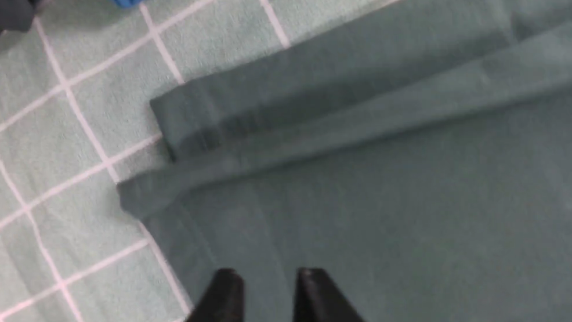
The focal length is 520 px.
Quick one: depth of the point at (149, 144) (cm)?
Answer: around 22.6 centimetres
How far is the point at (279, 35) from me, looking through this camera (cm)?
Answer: around 21.3 centimetres
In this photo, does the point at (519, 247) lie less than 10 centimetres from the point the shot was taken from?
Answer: no
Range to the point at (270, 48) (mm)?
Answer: around 214 millimetres
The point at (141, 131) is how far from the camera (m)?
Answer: around 0.226 metres
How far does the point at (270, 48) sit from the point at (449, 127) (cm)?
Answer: around 7.6 centimetres
